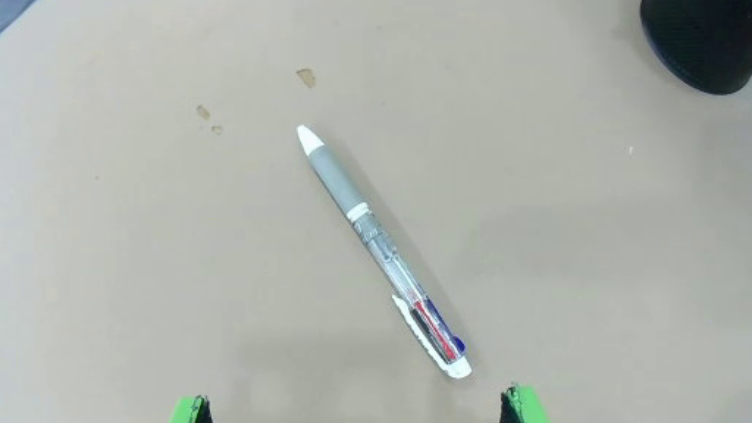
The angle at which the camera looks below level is 78 deg.
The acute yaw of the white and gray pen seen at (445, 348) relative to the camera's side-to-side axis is 56 deg.
